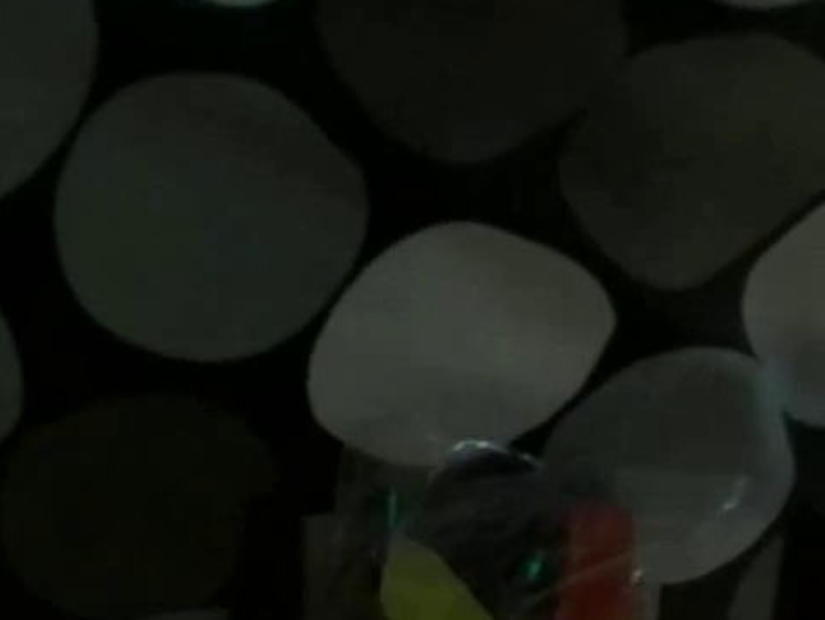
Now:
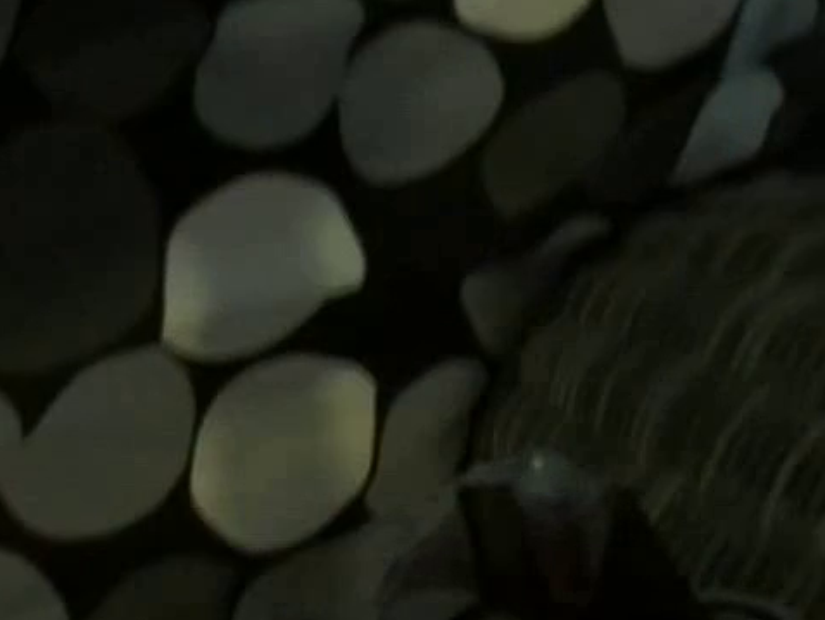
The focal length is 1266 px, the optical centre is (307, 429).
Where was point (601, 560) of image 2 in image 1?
on the gripper
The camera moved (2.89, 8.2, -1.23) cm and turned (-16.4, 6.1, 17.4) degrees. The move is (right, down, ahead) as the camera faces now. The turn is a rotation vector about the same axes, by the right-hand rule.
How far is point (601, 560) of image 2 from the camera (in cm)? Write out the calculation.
Match in image 1: it moves with the camera, so can't triangulate
Depth ≈ 14.8 cm
